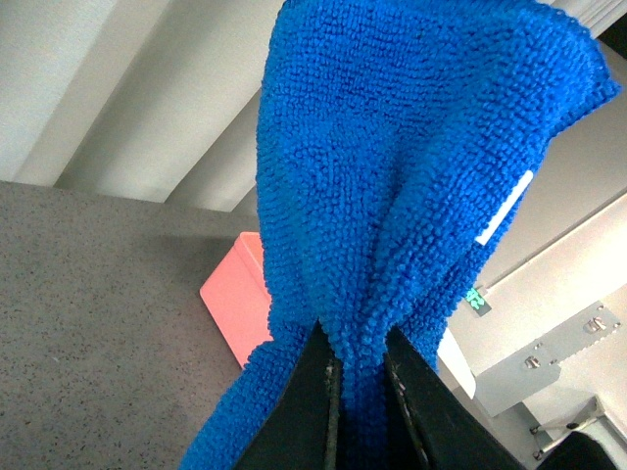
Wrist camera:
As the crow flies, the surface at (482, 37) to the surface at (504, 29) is 0.6 centimetres.
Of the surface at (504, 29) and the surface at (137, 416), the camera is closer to the surface at (504, 29).
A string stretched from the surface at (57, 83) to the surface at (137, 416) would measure 29.8 centimetres.
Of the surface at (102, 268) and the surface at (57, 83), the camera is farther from the surface at (102, 268).
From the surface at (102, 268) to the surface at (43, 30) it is 22.6 centimetres.
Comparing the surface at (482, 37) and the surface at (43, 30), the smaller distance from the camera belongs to the surface at (482, 37).
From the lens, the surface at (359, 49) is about 11.5 centimetres away.
